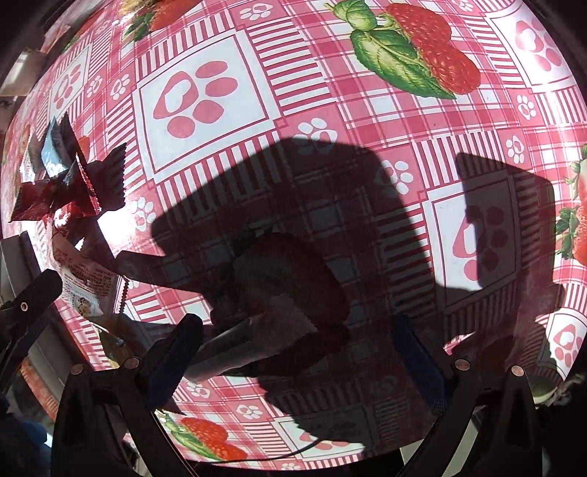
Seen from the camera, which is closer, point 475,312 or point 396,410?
point 475,312

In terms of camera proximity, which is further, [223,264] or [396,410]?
[396,410]

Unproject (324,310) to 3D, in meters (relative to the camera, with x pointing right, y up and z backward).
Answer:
(0.012, -0.027, -0.099)

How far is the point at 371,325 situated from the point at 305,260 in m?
0.050

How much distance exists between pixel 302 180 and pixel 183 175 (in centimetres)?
5.5

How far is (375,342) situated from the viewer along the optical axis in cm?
10.9

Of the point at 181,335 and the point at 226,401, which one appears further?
the point at 226,401

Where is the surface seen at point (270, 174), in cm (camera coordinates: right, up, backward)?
(-1.1, 3.1, -8.8)

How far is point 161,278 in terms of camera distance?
105 mm

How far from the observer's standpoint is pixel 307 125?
0.081 m

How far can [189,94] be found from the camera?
0.247 ft

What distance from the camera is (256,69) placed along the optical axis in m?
0.073

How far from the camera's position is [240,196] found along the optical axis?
0.091m

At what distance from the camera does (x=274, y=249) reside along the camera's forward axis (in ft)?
0.308

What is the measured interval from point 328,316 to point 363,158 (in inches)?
2.83

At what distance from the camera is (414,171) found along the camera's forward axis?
8.4 centimetres

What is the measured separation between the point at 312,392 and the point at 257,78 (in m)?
0.173

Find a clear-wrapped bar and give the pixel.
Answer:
(253,345)
